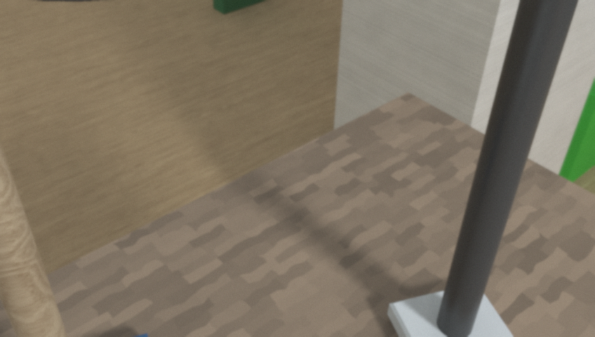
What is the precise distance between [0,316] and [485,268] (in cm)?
31.8

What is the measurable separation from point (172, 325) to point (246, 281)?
0.061 metres

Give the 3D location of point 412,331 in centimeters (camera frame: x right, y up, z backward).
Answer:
(7.4, -10.5, -40.3)

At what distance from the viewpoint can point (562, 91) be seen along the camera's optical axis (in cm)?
114.5

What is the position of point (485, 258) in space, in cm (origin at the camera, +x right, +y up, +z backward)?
(10.6, -5.0, -35.1)

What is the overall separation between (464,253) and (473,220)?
0.026 metres

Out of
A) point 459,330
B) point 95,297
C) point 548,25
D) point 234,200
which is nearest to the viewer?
point 548,25

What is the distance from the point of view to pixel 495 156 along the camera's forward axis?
0.309 meters

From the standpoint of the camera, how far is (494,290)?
45.0 cm

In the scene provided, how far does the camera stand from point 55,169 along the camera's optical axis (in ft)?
6.564

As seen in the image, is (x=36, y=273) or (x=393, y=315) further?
(x=393, y=315)

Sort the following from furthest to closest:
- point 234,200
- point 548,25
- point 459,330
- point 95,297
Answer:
point 234,200 → point 95,297 → point 459,330 → point 548,25

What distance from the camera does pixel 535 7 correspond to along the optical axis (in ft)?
0.853

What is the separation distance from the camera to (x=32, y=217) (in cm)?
182.9

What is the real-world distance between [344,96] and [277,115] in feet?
3.647

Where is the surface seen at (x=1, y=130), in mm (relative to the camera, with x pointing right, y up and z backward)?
(-1025, 130, -2157)

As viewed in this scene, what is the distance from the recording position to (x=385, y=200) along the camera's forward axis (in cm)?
52.3

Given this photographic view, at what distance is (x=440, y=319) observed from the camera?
15.72 inches

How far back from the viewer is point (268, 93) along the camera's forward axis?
2.384 m

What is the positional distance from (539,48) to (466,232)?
11.8 centimetres

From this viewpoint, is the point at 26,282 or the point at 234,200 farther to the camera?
the point at 234,200

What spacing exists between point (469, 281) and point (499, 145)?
9.8 centimetres
